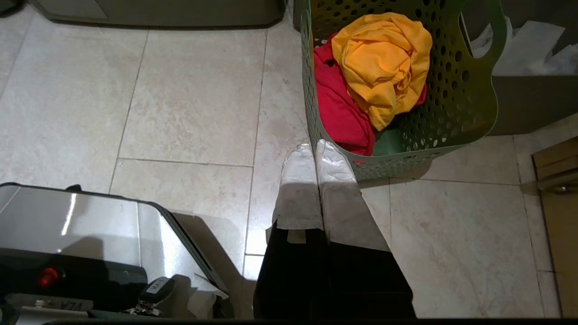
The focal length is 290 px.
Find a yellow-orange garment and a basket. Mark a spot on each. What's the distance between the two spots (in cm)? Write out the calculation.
Yellow-orange garment: pixel (382, 44), depth ~ 56.0 cm
Basket: pixel (452, 120), depth ~ 53.7 cm
Difference across the image ~ 19.4 cm
Depth difference = 56.0 - 53.7 = 2.3 cm
Distance = sqrt(difference across the image**2 + depth difference**2) = sqrt(19.4**2 + 2.3**2) = 19.5 cm
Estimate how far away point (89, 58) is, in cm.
79.6
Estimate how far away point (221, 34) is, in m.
0.832
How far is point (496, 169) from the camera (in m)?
0.738
